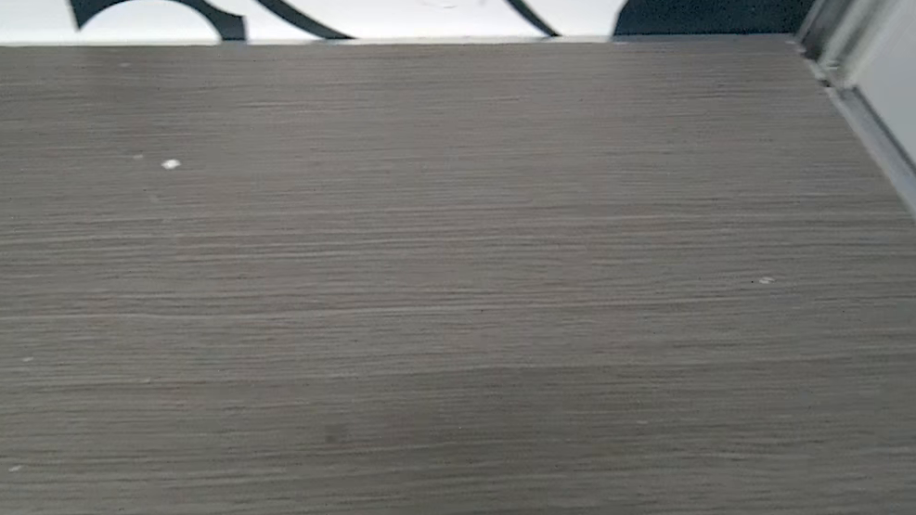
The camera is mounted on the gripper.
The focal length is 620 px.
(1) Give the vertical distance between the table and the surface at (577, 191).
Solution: It's 0.0 in up.
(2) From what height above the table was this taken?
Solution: It's 9.2 in up.
